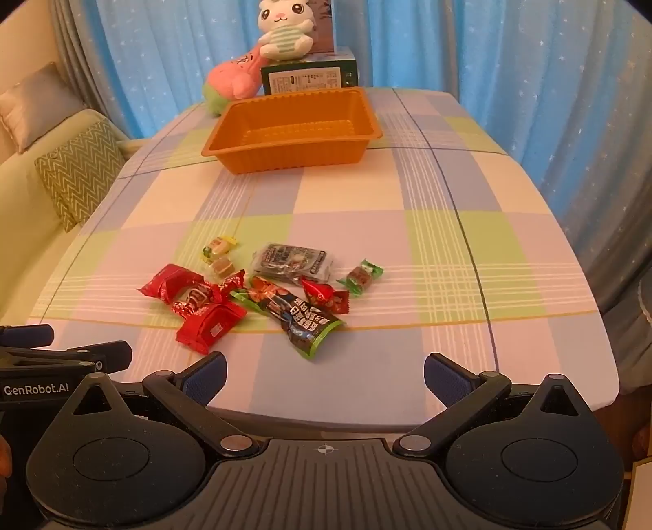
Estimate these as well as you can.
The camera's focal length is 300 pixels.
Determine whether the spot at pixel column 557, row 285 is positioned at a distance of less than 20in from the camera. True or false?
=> true
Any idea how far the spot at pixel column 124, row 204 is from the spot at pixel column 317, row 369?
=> 18.1in
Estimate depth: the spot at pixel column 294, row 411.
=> 9.2in
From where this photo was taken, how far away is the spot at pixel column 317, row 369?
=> 10.1in
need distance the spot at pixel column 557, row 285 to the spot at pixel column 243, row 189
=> 17.6in
